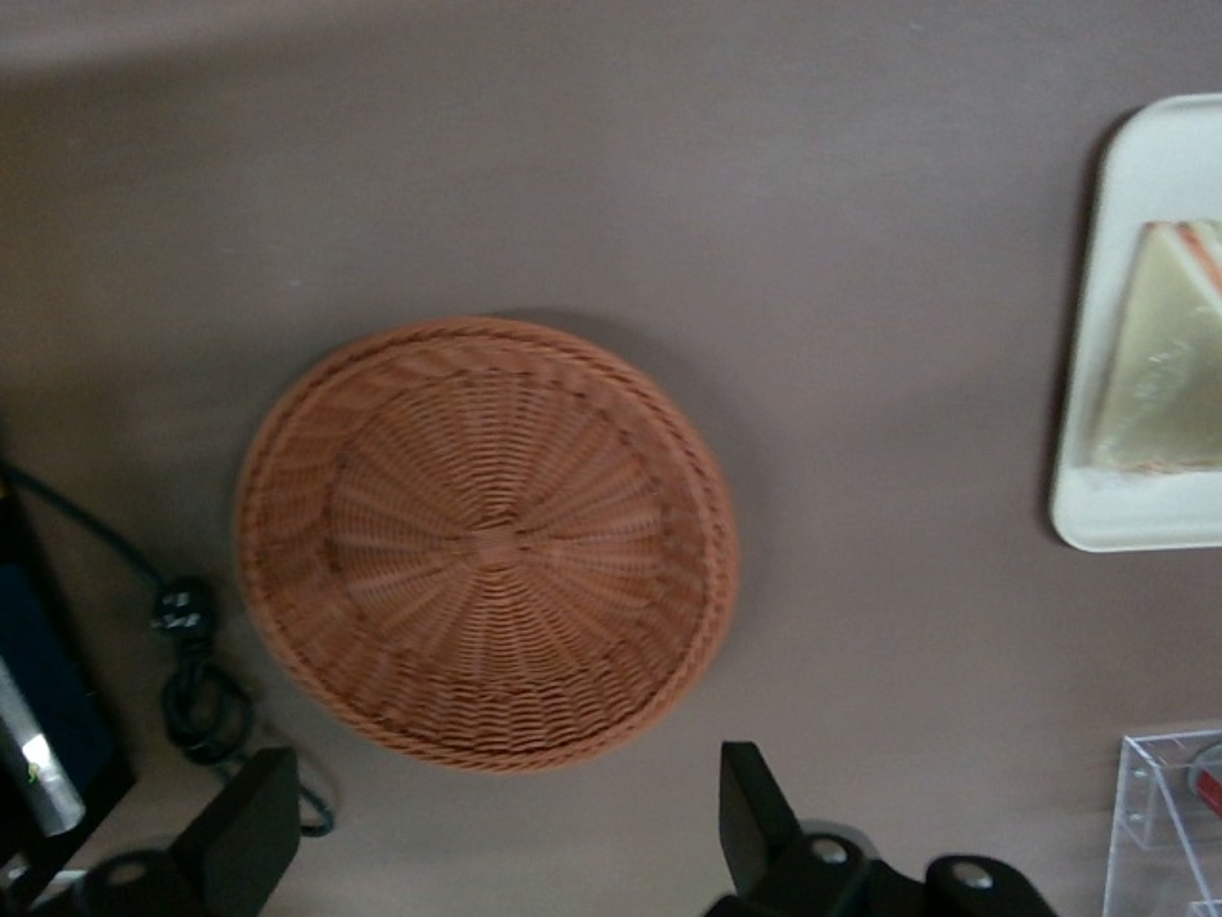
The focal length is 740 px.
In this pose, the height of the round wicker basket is 5.6 cm.
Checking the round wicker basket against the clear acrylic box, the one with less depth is the round wicker basket.
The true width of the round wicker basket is 28.9 cm.
